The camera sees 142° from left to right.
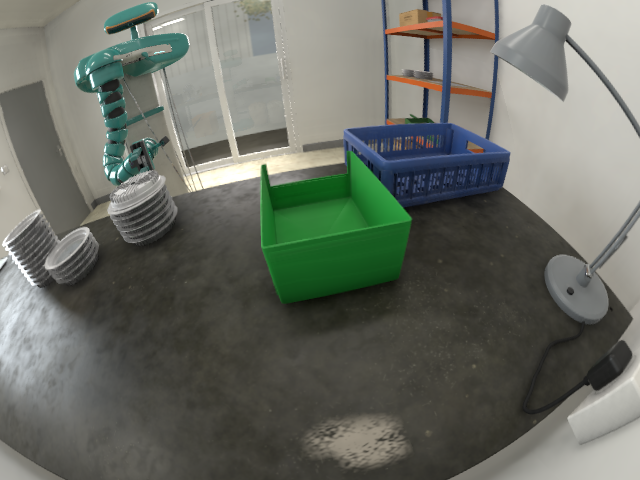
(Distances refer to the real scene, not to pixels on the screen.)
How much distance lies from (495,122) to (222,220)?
1.81 meters

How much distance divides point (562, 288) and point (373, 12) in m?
3.19

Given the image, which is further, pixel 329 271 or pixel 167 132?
pixel 167 132

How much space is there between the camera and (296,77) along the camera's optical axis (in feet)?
8.09

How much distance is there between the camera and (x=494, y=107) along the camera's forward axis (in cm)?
132.7

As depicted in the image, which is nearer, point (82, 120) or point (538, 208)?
point (538, 208)

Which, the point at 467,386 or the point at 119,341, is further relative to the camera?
the point at 119,341

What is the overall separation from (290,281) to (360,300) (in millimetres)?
111

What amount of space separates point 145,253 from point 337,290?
461 millimetres

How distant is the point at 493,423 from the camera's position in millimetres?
205

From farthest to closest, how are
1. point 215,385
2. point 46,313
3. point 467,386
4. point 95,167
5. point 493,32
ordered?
point 95,167 > point 493,32 > point 46,313 > point 215,385 > point 467,386

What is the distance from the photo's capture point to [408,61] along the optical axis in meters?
2.15

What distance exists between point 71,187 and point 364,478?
3.91 metres

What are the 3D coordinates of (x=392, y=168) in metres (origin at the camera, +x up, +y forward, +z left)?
(0.142, 0.486, -0.144)

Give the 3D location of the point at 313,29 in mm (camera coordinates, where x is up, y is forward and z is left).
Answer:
(2272, 2141, 70)

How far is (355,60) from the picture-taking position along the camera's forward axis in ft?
8.00

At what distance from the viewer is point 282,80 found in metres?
2.47

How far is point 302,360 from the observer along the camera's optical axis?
31.2 cm

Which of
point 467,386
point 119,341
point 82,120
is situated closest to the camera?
point 467,386

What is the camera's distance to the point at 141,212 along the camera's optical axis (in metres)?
0.49

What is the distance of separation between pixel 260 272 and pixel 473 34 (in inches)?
81.73

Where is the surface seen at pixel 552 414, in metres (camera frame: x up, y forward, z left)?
(-0.336, 0.267, -0.447)

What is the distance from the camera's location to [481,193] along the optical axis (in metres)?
0.60
